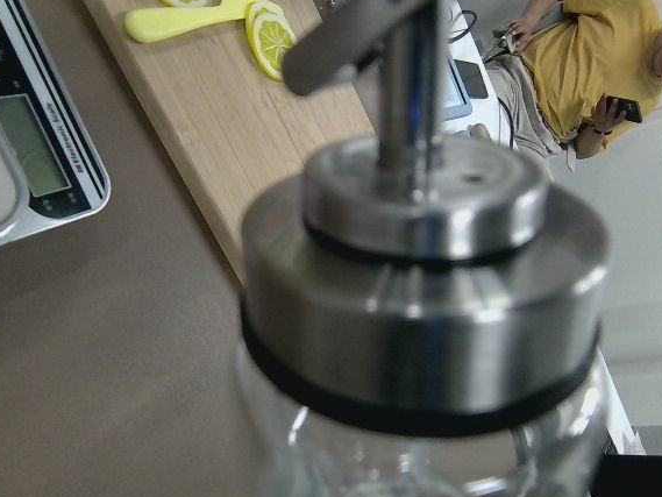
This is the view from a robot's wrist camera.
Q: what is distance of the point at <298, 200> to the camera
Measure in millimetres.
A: Its depth is about 285 millimetres.
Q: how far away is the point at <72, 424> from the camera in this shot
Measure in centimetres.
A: It's 28.8 centimetres away.
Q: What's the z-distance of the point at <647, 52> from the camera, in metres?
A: I'd estimate 1.861 metres.
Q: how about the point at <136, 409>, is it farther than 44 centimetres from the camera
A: nope
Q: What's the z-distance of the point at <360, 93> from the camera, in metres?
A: 0.562 metres from the camera.
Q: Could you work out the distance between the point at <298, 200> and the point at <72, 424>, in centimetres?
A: My estimate is 16.8 centimetres.
